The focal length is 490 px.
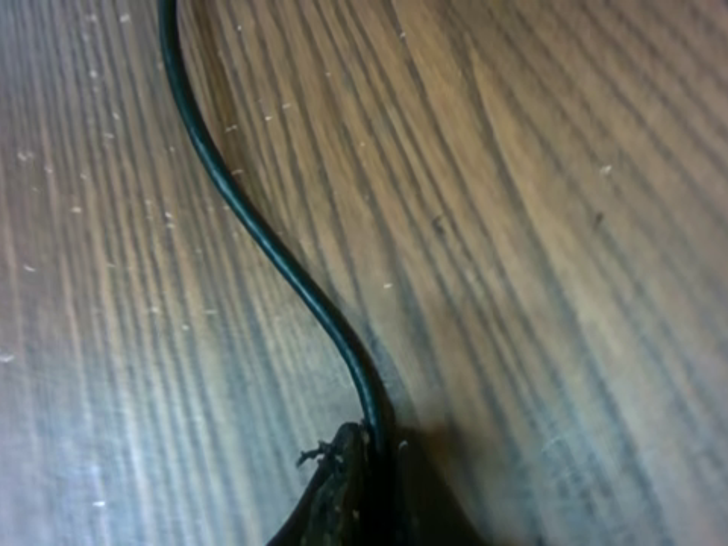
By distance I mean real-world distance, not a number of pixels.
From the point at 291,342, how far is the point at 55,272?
6.4 centimetres

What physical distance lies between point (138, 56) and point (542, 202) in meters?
0.118

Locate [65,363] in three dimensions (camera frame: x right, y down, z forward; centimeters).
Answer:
(-7.0, 2.1, 11.9)

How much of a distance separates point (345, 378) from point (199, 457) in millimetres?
35

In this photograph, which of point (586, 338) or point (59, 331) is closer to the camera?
point (586, 338)

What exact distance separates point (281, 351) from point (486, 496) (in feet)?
0.171

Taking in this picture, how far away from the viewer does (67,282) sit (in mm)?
125

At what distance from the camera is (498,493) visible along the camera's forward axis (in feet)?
0.313

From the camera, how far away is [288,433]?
105mm

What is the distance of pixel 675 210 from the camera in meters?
0.104

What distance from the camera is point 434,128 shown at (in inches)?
4.71

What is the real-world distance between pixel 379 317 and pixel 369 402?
18 mm

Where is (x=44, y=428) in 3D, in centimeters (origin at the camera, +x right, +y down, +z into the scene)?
(-7.2, 3.5, 11.5)

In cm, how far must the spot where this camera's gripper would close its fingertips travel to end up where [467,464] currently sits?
1.6

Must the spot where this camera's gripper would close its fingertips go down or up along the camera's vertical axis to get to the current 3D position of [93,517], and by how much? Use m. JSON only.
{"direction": "down", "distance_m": 0.018}

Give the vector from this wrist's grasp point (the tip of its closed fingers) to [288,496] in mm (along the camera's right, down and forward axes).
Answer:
(-21, 12, 7)

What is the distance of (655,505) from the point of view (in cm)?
9.0

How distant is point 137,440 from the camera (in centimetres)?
11.1

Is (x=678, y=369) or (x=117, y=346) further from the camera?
(x=117, y=346)

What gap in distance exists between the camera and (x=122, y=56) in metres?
0.142

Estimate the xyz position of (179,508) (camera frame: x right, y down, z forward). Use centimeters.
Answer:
(-3.8, 4.9, 10.5)

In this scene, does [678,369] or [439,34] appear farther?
[439,34]

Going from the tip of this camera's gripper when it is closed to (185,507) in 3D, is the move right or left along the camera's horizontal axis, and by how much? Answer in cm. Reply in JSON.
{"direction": "left", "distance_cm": 4.2}

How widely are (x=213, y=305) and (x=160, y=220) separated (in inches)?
1.08

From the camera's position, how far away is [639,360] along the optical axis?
0.097 m
